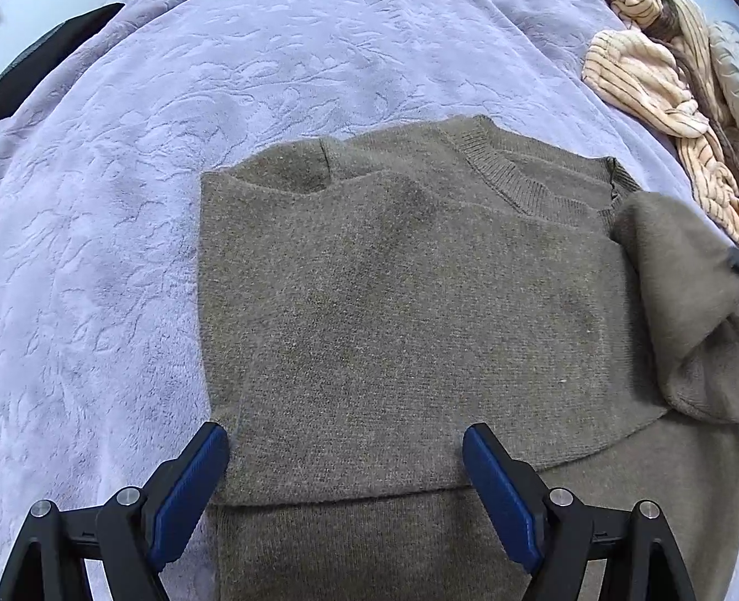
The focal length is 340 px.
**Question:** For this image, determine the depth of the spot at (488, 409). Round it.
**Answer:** Roughly 5 in

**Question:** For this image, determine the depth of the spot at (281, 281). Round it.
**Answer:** Roughly 5 in

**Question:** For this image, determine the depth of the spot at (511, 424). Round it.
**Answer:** Roughly 5 in

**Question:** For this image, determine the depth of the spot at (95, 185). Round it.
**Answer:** Roughly 6 in

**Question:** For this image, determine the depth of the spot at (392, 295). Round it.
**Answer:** Roughly 6 in

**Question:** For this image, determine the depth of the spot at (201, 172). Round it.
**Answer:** Roughly 7 in

